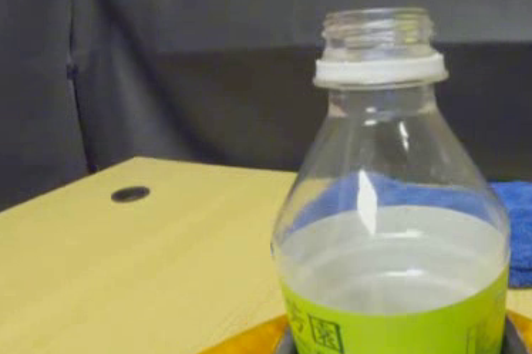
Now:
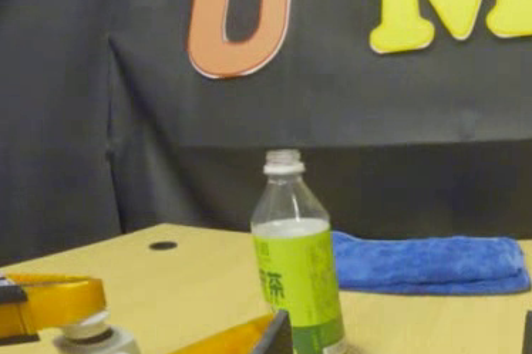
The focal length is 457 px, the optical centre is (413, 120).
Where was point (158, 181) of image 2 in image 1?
[131, 100]
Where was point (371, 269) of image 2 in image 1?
hidden
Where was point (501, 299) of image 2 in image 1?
out of view
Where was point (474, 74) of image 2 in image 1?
out of view
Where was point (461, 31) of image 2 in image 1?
out of view
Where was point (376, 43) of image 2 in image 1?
out of view
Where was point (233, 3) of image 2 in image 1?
out of view
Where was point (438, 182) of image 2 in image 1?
[526, 102]
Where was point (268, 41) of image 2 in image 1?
out of view
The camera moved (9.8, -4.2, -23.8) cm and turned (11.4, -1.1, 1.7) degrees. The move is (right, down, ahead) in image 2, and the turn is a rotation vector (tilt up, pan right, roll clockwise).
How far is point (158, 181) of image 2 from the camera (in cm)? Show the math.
In image 1: (131, 100)
Lens distortion: too large to triangulate
Estimated depth ≈ 104.1 cm
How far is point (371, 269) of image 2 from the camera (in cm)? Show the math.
In image 1: hidden, so can't triangulate
Estimated depth ≈ 56.7 cm
